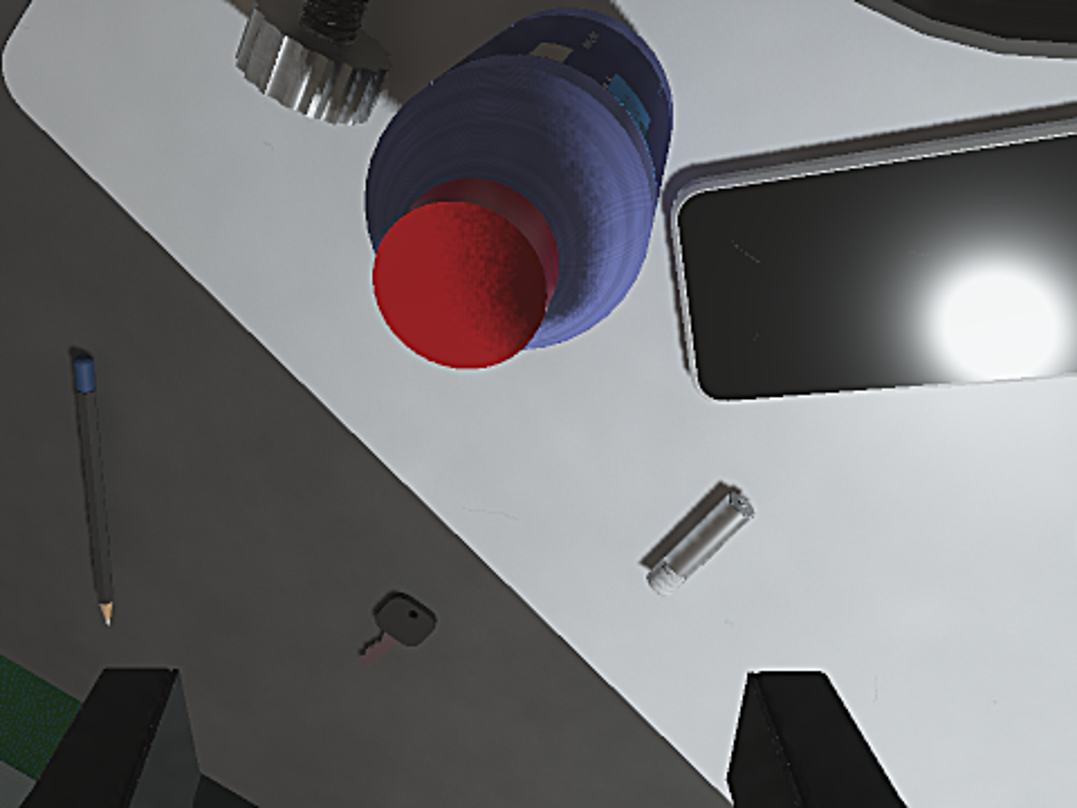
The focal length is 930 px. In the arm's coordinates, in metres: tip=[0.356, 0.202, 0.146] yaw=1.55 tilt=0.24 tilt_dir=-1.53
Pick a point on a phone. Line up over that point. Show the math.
Phone: at (927, 263)
Where the gripper would land: (602, 271)
Offset right in the picture ≈ 0.085 m
Offset up in the picture ≈ 0.014 m
Picture right, in the arm's axes = (cos(yaw), sin(yaw)) = (cos(1.55), sin(1.55)) = (0.021, 1.000)
Picture up, in the arm's axes = (-sin(yaw), cos(yaw)) = (-1.000, 0.021)
Move = offset right · picture right + offset up · picture up = 0.085 · (0.021, 1.000) + 0.014 · (-1.000, 0.021) = (-0.012, 0.085) m
Target = tip + move = (0.356, 0.202) + (-0.012, 0.085) = (0.344, 0.287) m
Length of the move = √((-0.012)² + 0.085²) = 0.086 m
Lined up before moving (within 0.02 m)? 0.086 ≥ 0.02, so no
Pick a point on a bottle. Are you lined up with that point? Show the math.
Bottle: at (519, 189)
Where the gripper would land: (602, 271)
Offset right in the picture ≈ -0.006 m
Offset up in the picture ≈ 0.056 m
Picture right, in the arm's axes = (cos(yaw), sin(yaw)) = (cos(1.55), sin(1.55)) = (0.021, 1.000)
Picture up, in the arm's axes = (-sin(yaw), cos(yaw)) = (-1.000, 0.021)
Move = offset right · picture right + offset up · picture up = -0.006 · (0.021, 1.000) + 0.056 · (-1.000, 0.021) = (-0.056, -0.005) m
Target = tip + move = (0.356, 0.202) + (-0.056, -0.005) = (0.300, 0.197) m
Length of the move = √((-0.056)² + (-0.005)²) = 0.056 m
Lined up (within 0.02 m)? 0.056 ≥ 0.02, so no
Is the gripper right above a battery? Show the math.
Battery: at (701, 544)
Where the gripper would land: (602, 271)
Offset right in the picture ≈ 0.040 m
Offset up in the picture ≈ -0.086 m
Picture right, in the arm's axes = (cos(yaw), sin(yaw)) = (cos(1.55), sin(1.55)) = (0.021, 1.000)
Picture up, in the arm's axes = (-sin(yaw), cos(yaw)) = (-1.000, 0.021)
Move = offset right · picture right + offset up · picture up = 0.040 · (0.021, 1.000) + (-0.086) · (-1.000, 0.021) = (0.087, 0.038) m
Target = tip + move = (0.356, 0.202) + (0.087, 0.038) = (0.443, 0.240) m
Length of the move = √(0.087² + 0.038²) = 0.095 m
Lined up (within 0.02 m)? 0.095 ≥ 0.02, so no
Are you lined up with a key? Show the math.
Key: at (400, 625)
Where the gripper would land: (602, 271)
Offset right in the picture ≈ -0.067 m
Offset up in the picture ≈ -0.152 m
Picture right, in the arm's axes = (cos(yaw), sin(yaw)) = (cos(1.55), sin(1.55)) = (0.021, 1.000)
Picture up, in the arm's axes = (-sin(yaw), cos(yaw)) = (-1.000, 0.021)
Move = offset right · picture right + offset up · picture up = -0.067 · (0.021, 1.000) + (-0.152) · (-1.000, 0.021) = (0.151, -0.070) m
Target = tip + move = (0.356, 0.202) + (0.151, -0.070) = (0.507, 0.132) m
Length of the move = √(0.151² + (-0.070)²) = 0.166 m
Lined up (within 0.02 m)? 0.166 ≥ 0.02, so no
